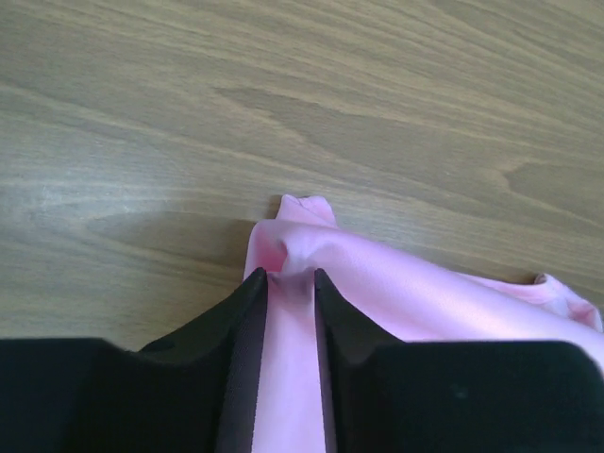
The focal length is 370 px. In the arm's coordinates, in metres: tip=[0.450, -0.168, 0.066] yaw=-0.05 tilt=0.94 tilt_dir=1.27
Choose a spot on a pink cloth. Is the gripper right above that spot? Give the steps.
Pink cloth: pixel (420, 301)
Going straight down, the gripper lands at: (280, 274)
Offset right in the picture ≈ 0.076 m
Offset up in the picture ≈ -0.017 m
Picture right, in the arm's axes = (cos(yaw), sin(yaw)) = (cos(-0.05), sin(-0.05)) = (0.999, -0.050)
Picture up, in the arm's axes = (-sin(yaw), cos(yaw)) = (0.050, 0.999)
Move = offset right · picture right + offset up · picture up = 0.076 · (0.999, -0.050) + (-0.017) · (0.050, 0.999) = (0.075, -0.021) m
New position = tip + move = (0.450, -0.168) + (0.075, -0.021) = (0.525, -0.189) m
Distance to move = √(0.075² + (-0.021)²) = 0.078 m
Lined up (within 0.02 m)? 0.078 ≥ 0.02, so no
